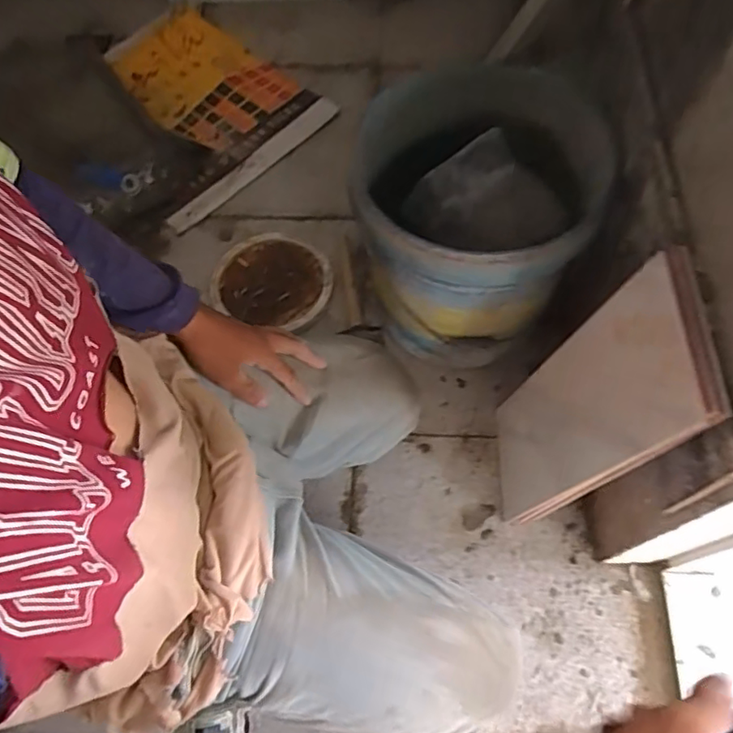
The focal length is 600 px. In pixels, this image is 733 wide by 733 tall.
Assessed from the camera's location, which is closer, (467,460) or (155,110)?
(467,460)

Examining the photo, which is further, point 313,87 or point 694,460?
point 313,87

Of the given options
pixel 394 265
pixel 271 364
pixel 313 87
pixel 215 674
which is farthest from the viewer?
pixel 313 87

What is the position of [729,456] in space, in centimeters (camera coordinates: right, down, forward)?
(28.4, 7.0, 46.8)

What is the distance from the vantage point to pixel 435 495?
83.3 cm

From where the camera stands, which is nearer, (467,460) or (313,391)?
(313,391)

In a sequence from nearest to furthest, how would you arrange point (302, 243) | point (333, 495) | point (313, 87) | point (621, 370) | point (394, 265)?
point (621, 370), point (394, 265), point (333, 495), point (302, 243), point (313, 87)

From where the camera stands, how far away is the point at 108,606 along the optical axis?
1.123ft

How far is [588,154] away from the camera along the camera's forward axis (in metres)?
0.716

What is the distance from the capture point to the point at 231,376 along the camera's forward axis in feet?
2.033

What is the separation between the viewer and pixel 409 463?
2.833 ft

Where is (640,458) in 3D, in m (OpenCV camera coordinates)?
(0.251, 0.084, 0.550)

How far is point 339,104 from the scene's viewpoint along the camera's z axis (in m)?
1.166

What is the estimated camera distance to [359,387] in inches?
28.74

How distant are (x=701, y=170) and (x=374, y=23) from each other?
1032 mm

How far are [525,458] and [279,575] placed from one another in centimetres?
36.1

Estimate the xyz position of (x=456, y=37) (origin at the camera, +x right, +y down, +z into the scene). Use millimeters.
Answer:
(194, -711, 1295)

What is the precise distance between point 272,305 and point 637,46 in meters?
0.604

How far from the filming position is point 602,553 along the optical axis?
2.472ft

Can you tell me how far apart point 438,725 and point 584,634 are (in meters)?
0.271

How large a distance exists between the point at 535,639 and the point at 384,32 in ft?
4.047

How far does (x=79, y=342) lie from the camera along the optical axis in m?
0.363

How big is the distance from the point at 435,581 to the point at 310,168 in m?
0.775
